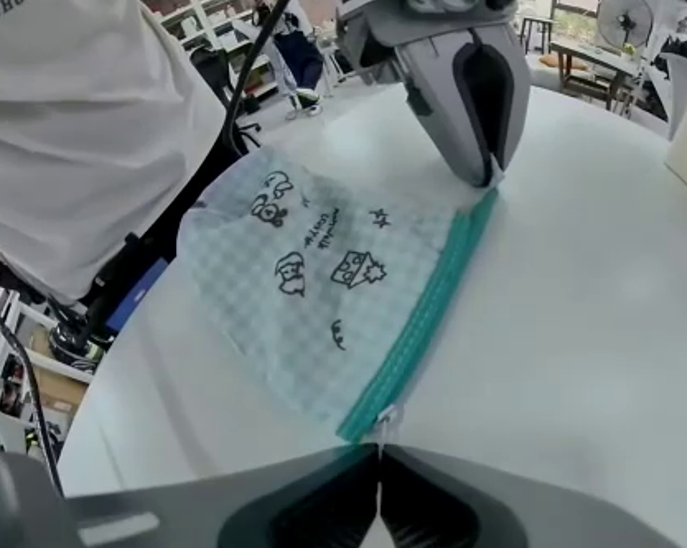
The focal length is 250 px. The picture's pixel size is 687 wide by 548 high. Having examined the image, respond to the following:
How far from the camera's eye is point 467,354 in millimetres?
100

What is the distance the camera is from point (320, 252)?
147 millimetres

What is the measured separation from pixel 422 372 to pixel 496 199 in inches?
5.05

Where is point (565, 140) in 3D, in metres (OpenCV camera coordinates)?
(0.207, -0.145, 0.177)

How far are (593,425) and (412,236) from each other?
0.129 meters

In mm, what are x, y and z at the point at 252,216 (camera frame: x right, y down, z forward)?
(-49, -32, 134)

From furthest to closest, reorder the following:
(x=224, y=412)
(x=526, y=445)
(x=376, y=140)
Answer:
(x=376, y=140) → (x=224, y=412) → (x=526, y=445)

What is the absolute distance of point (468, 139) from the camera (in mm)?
133

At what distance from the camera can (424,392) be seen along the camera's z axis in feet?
0.318

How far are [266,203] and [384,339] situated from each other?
0.328 ft

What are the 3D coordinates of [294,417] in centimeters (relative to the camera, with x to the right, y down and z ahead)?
(-2.6, 6.8, 10.7)

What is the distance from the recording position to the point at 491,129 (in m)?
0.143

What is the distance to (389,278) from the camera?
0.387 ft

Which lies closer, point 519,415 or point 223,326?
point 519,415

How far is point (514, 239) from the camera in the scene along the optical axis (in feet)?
0.423

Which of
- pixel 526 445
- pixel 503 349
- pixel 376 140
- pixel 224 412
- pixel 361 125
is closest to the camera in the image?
pixel 526 445

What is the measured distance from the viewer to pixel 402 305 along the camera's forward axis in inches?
4.32

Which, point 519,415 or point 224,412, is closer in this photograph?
point 519,415

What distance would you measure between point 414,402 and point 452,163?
15.0 cm

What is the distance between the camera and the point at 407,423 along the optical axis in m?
0.091

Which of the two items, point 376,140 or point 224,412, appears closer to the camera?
point 224,412

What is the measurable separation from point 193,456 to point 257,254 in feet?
0.404

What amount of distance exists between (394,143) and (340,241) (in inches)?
5.70
